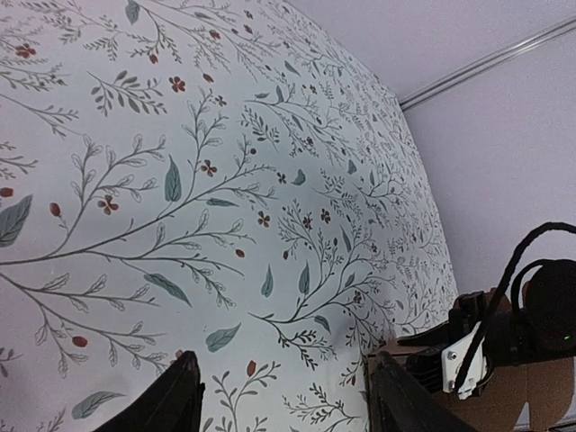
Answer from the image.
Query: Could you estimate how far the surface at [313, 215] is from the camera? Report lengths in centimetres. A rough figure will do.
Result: 31cm
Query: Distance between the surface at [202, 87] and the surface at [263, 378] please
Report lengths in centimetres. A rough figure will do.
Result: 24cm
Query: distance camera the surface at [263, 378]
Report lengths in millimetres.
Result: 199mm
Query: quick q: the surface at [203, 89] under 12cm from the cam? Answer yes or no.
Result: no
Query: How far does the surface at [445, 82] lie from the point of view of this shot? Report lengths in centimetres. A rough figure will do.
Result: 78cm
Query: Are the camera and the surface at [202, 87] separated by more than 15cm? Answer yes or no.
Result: yes
